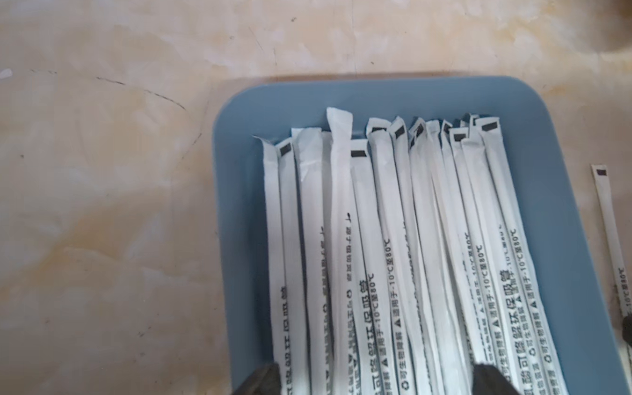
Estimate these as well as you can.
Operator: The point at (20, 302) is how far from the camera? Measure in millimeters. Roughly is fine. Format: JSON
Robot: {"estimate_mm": 168}
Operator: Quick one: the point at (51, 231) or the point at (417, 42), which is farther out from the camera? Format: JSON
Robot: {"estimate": "point at (417, 42)"}
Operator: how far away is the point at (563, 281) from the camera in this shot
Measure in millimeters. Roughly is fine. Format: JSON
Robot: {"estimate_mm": 159}
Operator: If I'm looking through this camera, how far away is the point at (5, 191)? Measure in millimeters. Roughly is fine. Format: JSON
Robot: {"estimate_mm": 180}
